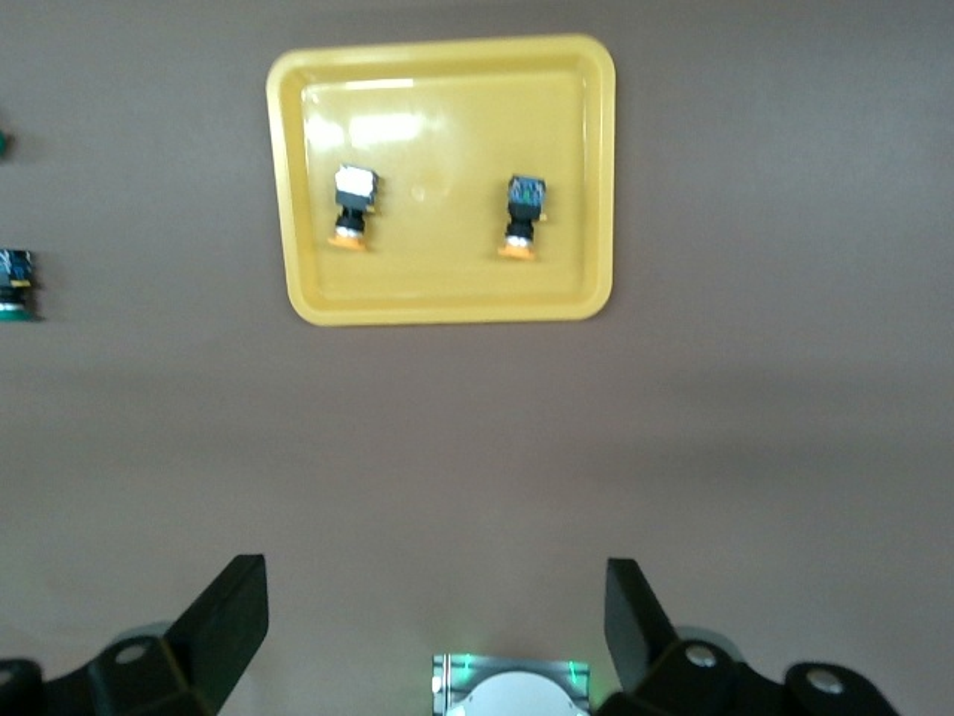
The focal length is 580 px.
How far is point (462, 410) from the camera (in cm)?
64.9
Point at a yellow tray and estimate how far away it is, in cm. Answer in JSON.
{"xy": [444, 118], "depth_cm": 58.1}
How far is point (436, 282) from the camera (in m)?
0.619
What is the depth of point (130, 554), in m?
0.717
